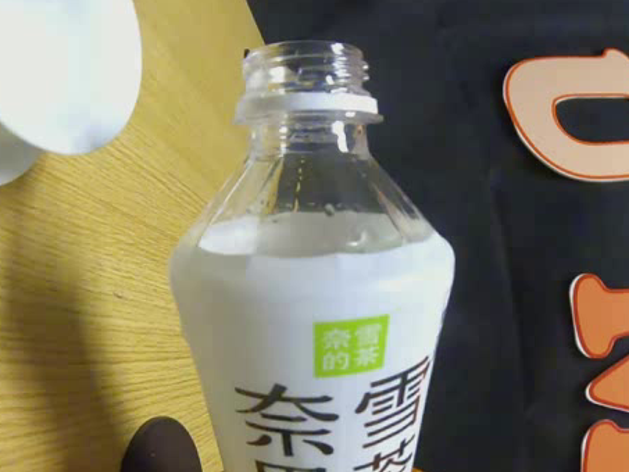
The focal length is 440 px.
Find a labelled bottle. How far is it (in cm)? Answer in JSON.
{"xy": [308, 260], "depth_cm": 7.4}
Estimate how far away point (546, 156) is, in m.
0.525
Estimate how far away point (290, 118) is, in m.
0.084
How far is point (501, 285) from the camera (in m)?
0.519
